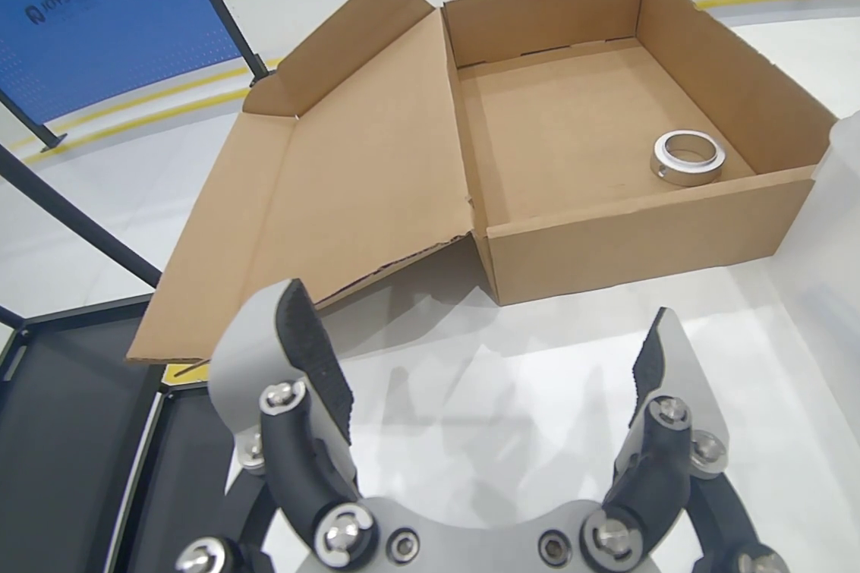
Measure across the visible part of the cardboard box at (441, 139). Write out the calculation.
True size ≈ 46.4 cm
Edge pixels: (206, 181), (788, 77)
Apparent size = √((788 - 206)² + (181 - 77)²) = 591 px
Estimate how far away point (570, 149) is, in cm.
29.9
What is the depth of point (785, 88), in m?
0.213
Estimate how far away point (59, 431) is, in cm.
43.4
